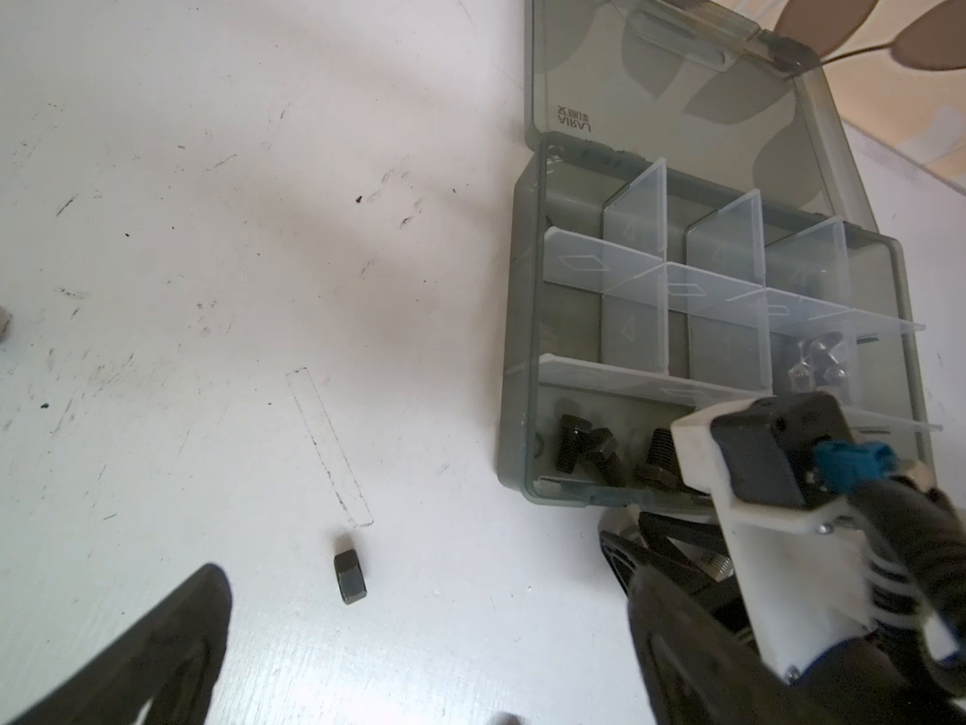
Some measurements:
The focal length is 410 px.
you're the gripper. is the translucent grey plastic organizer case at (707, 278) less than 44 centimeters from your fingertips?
yes
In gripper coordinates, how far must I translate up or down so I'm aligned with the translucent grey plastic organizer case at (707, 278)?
2.1 centimeters up
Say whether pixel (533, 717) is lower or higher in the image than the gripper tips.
lower
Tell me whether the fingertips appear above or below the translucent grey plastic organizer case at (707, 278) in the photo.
below
